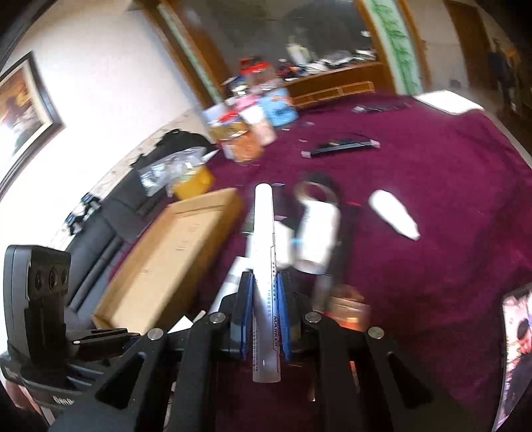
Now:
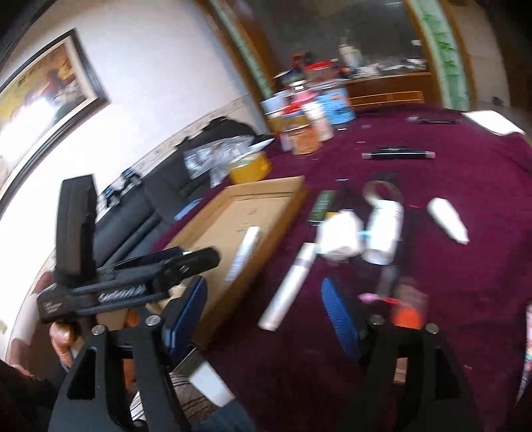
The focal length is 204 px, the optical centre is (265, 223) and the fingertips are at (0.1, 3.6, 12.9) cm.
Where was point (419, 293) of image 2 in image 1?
[358, 303]
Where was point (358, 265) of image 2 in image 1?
[291, 275]
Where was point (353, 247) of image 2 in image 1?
[283, 259]
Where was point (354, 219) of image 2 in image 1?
[284, 228]
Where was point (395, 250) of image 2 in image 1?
[329, 258]
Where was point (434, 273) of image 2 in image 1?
[378, 277]
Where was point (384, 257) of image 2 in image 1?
[317, 266]
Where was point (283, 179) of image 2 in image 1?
[217, 192]
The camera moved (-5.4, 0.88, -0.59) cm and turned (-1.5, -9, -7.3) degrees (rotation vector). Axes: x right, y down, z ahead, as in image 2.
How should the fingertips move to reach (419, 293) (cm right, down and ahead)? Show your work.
Match in image 1: (358, 303)
Lens distortion: too large to triangulate
Estimated depth ≈ 14.7 cm
Right of the camera ≈ 14.8 cm
Down from the camera ≈ 6.7 cm
From the fingertips = (right, down, depth) - fingertips = (14.8, 6.7, 14.7) - (0.1, 3.6, 12.9) = (14.7, 3.1, 1.8) cm
Between the fingers? no
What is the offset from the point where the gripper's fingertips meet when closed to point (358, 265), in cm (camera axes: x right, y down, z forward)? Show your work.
Match in image 1: (291, 275)
Lens distortion: too large to triangulate
Estimated depth ≈ 20.7 cm
Right of the camera ≈ 10.3 cm
Down from the camera ≈ 4.6 cm
From the fingertips = (right, down, depth) - fingertips = (10.3, 4.6, 20.7) - (0.1, 3.6, 12.9) = (10.2, 1.0, 7.8) cm
Between the fingers? no
